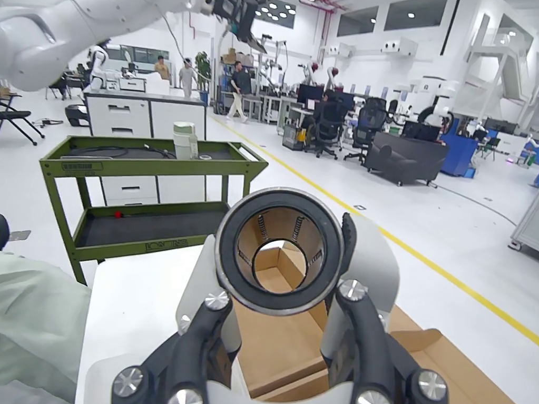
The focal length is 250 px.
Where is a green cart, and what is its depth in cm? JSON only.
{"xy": [108, 232], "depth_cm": 105.4}
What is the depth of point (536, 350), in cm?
138.6
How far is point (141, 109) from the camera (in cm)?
162.1
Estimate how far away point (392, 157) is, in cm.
390.0
